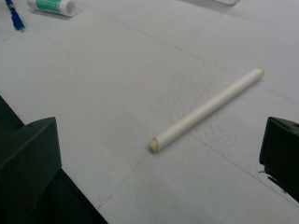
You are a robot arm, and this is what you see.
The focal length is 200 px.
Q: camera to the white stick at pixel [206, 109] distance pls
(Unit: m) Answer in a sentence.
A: The depth of the white stick at pixel [206, 109] is 0.209 m.
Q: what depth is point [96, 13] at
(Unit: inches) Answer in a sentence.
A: From the viewpoint of this photo, point [96, 13] is 13.4 in away.
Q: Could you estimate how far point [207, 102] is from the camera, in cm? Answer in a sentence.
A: The distance from the camera to point [207, 102] is 21.1 cm.
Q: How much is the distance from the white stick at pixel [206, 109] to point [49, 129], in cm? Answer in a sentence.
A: The estimated distance from point [49, 129] to the white stick at pixel [206, 109] is 16.3 cm.
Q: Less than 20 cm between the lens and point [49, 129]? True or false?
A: true
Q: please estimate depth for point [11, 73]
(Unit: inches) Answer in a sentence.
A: Along the camera's viewing axis, point [11, 73] is 11.1 in out.
